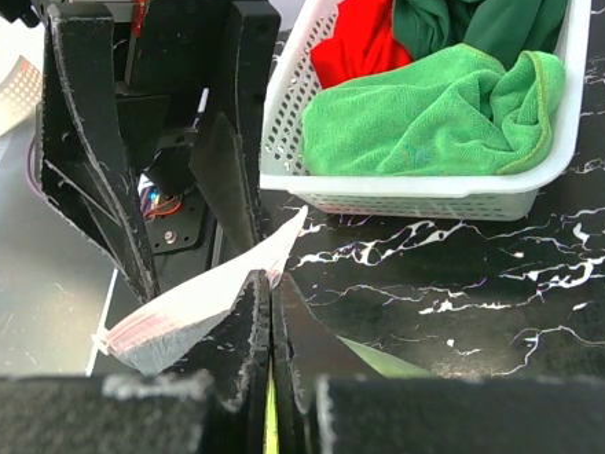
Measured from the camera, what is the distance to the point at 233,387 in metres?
0.073

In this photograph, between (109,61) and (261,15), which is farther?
(261,15)

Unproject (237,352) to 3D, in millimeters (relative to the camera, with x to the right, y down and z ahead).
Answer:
(-11, 20, 87)

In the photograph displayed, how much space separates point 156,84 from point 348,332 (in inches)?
11.44

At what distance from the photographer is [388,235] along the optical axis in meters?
0.497

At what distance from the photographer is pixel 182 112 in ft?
0.897

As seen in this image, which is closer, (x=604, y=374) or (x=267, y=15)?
(x=267, y=15)

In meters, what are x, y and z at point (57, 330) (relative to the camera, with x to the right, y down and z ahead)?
(-0.280, 0.118, 0.602)

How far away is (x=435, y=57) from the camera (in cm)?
46.2

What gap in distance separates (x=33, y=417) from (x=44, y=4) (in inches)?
10.62

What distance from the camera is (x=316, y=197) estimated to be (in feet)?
1.578

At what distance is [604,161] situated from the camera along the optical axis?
1.480 feet

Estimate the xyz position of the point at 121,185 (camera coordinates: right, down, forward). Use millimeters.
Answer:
(-73, -17, 214)

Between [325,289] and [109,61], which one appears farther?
[325,289]

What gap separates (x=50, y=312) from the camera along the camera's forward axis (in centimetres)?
62.4

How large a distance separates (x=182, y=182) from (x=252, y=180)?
14.61 inches

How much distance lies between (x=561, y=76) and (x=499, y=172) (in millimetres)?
78

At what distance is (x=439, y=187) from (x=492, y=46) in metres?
0.136

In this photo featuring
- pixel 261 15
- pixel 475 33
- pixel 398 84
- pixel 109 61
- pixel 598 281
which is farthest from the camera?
pixel 398 84

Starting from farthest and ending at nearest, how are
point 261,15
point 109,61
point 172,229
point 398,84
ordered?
point 172,229
point 398,84
point 261,15
point 109,61

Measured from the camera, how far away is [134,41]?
0.216m

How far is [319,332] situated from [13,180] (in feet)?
2.846

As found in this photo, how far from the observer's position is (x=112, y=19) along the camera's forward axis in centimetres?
19.2
